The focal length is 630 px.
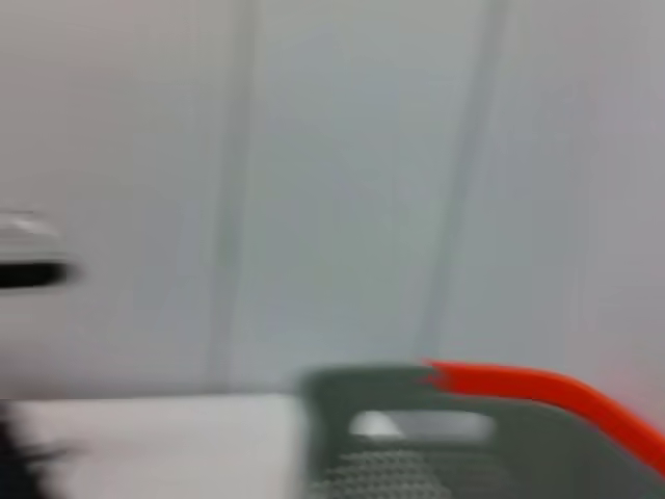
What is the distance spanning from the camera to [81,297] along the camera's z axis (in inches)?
25.99

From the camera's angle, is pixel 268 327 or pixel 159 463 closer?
pixel 159 463

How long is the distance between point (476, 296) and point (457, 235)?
89 mm

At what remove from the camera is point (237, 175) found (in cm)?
65.6

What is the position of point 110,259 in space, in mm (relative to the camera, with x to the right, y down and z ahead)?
(-236, 6, 654)

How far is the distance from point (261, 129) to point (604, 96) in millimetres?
396

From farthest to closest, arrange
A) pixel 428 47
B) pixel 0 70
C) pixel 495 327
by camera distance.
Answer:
1. pixel 495 327
2. pixel 428 47
3. pixel 0 70

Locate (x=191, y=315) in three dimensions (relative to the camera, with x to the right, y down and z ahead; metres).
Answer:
(-0.163, 0.069, 0.699)

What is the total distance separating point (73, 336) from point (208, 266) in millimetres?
158

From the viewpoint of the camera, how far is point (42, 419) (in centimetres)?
65.5

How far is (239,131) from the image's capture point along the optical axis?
640mm

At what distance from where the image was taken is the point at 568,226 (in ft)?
2.517

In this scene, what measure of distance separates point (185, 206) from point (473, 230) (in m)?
0.333

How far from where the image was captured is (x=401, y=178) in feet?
2.310

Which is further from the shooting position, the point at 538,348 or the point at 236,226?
the point at 538,348

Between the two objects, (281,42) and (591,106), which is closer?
(281,42)

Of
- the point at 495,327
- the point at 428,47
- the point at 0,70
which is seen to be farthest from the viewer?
the point at 495,327

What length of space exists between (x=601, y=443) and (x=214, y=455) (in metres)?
0.368

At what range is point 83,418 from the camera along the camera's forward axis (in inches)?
26.39

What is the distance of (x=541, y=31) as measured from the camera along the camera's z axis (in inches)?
26.92

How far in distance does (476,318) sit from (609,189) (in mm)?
224

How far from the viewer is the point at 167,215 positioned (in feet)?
2.143

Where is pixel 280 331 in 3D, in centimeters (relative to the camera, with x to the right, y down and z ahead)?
(-6.9, 9.1, 73.4)
